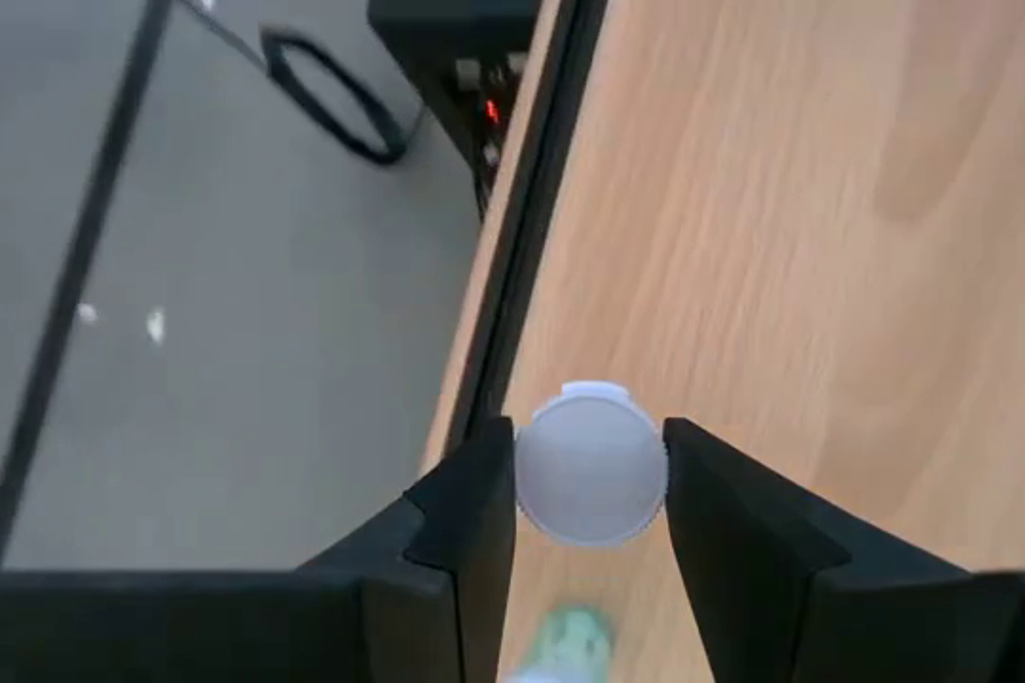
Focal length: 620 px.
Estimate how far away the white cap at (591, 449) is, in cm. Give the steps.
Actual size ≈ 2.7 cm
Opposite edges: (591, 382), (591, 545)
Size in the image = 545 - 382 = 163 px
Distance = focal length * actual size / size in the image = 620 * 2.7 / 163 = 10.3 cm
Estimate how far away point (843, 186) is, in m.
0.181
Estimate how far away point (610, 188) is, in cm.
19.1
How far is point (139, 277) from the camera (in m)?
1.246
